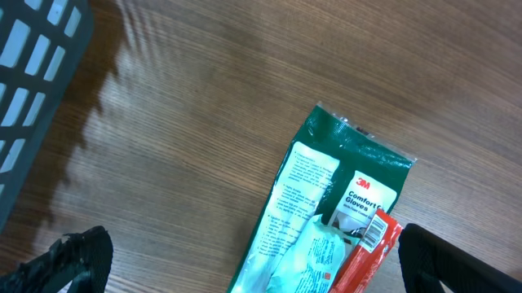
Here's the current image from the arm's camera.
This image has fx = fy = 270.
### if the gripper stays where it is, does the red sachet at (376, 244) have to go left to line up with it? Answer yes or no.
Yes

### Quick check: is the green package at (339, 180) more than 4 inches away from the fingertips on the gripper, as the crow flies? Answer yes or no.
Yes

### To get the red sachet at (376, 244) onto the green package at (339, 180), is the required image direction down or up?
Up

### Would the fingertips undershoot the level of the red sachet at (376, 244) were the gripper moved 7 inches forward along its axis? Answer yes or no.
No

